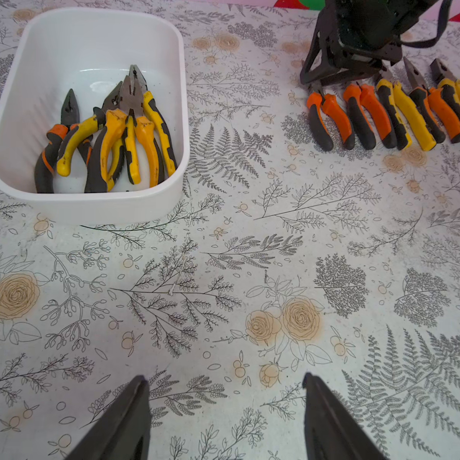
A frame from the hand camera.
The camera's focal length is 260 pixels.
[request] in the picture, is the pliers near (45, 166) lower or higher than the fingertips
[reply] higher
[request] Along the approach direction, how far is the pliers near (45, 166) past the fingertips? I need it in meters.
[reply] 0.186
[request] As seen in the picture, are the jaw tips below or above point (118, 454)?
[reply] above
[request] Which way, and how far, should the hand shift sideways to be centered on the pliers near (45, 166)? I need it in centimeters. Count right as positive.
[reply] -18.0
